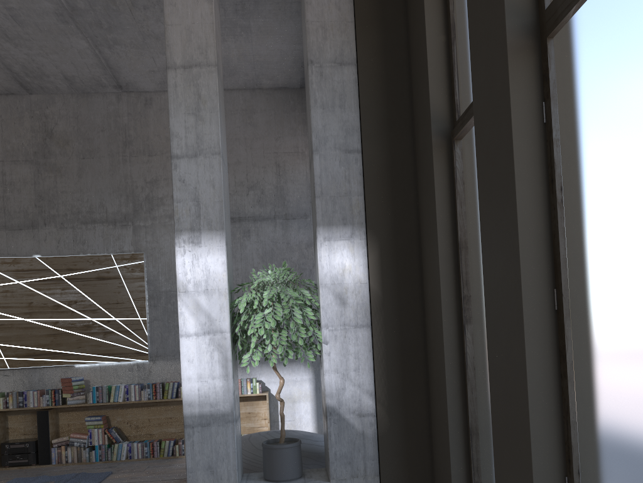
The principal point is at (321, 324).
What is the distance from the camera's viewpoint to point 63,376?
25.1 feet

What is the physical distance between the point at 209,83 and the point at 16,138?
4667 millimetres

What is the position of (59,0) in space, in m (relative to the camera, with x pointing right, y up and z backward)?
(-2.69, 3.32, -5.65)

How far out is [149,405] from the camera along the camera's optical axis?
7704mm

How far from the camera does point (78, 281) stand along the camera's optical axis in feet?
25.1

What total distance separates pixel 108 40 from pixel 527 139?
5674 millimetres

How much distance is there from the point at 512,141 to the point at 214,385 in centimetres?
285

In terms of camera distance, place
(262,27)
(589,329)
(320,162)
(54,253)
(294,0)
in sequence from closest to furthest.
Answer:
1. (589,329)
2. (320,162)
3. (294,0)
4. (262,27)
5. (54,253)

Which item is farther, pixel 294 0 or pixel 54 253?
pixel 54 253

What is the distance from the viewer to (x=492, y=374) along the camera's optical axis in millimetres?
3105

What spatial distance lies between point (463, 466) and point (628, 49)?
284 centimetres

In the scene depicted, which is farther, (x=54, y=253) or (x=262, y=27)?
(x=54, y=253)

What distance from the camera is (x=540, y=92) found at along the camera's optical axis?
8.85 feet

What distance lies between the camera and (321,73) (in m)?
4.53

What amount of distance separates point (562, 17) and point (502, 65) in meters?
0.34

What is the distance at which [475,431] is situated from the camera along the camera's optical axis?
3.97 meters

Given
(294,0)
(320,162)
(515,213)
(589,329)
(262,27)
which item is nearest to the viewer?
(589,329)

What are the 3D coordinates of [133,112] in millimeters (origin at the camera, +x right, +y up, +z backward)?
(-2658, 2988, -7783)

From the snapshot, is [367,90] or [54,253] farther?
[54,253]

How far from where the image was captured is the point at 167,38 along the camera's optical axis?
446 centimetres

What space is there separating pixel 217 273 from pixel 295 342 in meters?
0.99

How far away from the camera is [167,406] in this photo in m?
7.72

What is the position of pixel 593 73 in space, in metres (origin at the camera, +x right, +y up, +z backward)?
(1.15, 1.06, -2.33)
